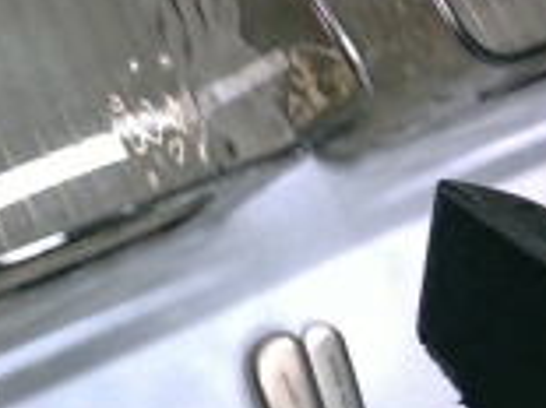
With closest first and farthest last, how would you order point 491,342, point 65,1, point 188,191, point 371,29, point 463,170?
1. point 491,342
2. point 188,191
3. point 371,29
4. point 65,1
5. point 463,170

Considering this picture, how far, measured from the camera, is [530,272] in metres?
0.088

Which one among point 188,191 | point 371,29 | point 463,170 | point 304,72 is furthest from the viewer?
point 463,170

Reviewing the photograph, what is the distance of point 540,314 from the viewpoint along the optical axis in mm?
87

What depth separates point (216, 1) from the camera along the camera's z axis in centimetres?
19.9

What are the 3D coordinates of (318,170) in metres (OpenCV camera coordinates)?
(0.013, -0.010, 0.245)

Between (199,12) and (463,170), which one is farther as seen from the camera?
(463,170)

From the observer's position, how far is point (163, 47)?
234mm

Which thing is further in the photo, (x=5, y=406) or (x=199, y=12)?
(x=199, y=12)

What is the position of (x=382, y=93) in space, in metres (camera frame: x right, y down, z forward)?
(0.027, -0.029, 0.208)

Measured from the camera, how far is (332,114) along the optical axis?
17.3 centimetres

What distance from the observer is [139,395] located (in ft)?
0.669

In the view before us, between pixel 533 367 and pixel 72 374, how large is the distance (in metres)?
0.138

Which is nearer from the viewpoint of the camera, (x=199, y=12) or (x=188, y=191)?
(x=188, y=191)

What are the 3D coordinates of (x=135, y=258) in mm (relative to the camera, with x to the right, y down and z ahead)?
(-39, 15, 214)

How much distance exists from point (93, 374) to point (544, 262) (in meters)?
0.142

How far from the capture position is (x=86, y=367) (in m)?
0.200

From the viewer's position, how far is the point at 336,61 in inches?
6.61

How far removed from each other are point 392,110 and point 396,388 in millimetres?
81

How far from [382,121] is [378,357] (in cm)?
6.9

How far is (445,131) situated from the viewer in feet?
0.875

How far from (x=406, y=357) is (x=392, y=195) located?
50mm

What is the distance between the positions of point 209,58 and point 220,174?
7.5 centimetres
